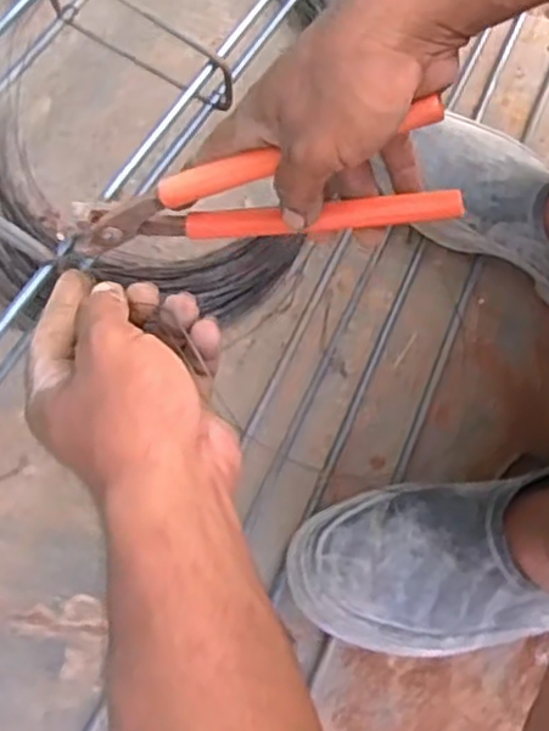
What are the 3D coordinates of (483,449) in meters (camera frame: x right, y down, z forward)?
(0.174, 0.066, 0.693)

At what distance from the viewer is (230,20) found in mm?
719

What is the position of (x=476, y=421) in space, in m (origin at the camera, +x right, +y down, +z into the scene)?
(0.169, 0.043, 0.694)

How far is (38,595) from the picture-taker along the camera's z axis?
2.163 ft

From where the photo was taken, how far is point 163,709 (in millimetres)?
293

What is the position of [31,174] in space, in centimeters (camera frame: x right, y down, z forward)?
(-21.1, -16.7, 70.0)

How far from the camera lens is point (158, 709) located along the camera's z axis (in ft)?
0.965

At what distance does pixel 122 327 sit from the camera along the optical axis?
0.387 m

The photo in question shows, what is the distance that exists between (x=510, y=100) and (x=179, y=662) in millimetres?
583

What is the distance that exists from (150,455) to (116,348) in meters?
0.053

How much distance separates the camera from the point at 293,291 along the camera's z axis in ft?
2.252

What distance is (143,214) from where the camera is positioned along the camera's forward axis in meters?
0.447

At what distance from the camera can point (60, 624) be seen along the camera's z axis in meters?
0.657

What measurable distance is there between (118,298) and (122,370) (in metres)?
0.065

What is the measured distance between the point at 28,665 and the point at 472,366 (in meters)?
0.404

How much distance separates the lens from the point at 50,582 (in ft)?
2.164

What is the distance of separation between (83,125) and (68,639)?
414mm

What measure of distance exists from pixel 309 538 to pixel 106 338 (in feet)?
0.944
